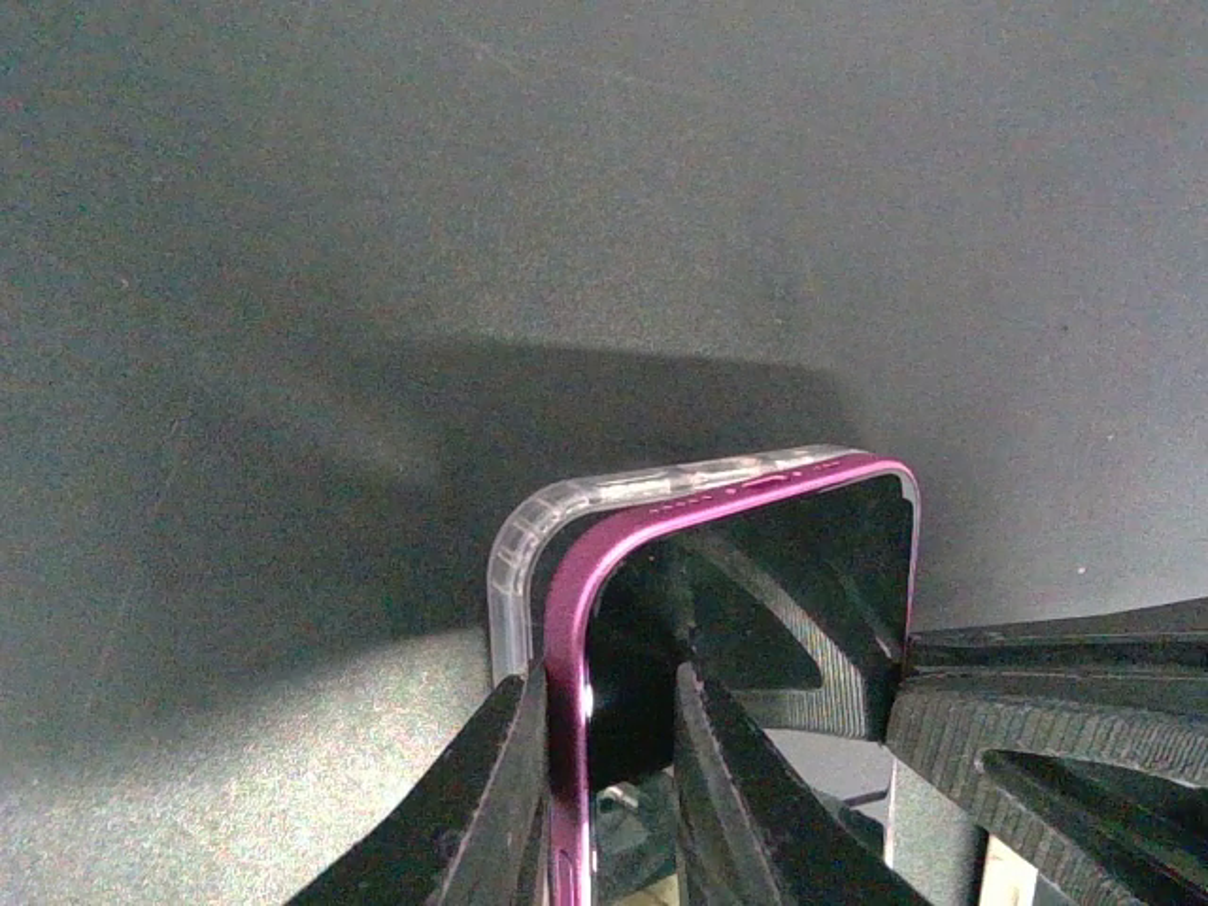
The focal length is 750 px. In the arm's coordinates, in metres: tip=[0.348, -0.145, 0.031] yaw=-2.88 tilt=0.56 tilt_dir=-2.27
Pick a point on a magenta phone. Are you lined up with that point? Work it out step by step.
Magenta phone: at (661, 584)
Going straight down, the gripper lands at: (611, 715)
Gap right in the image ≈ 0.008 m
Gap up in the image ≈ 0.015 m
Image right, in the arm's axes = (cos(yaw), sin(yaw)) = (cos(-2.88), sin(-2.88)) = (-0.966, -0.259)
Image up, in the arm's axes = (-sin(yaw), cos(yaw)) = (0.259, -0.966)
Move = gap right * image right + gap up * image up = 0.008 * (-0.966, -0.259) + 0.015 * (0.259, -0.966) = (-0.004, -0.017) m
Target = tip + move = (0.348, -0.145) + (-0.004, -0.017) = (0.344, -0.162) m
Length of the move = sqrt((-0.004)^2 + (-0.017)^2) = 0.017 m
Lined up (within 0.02 m)? 0.017 < 0.02, so yes
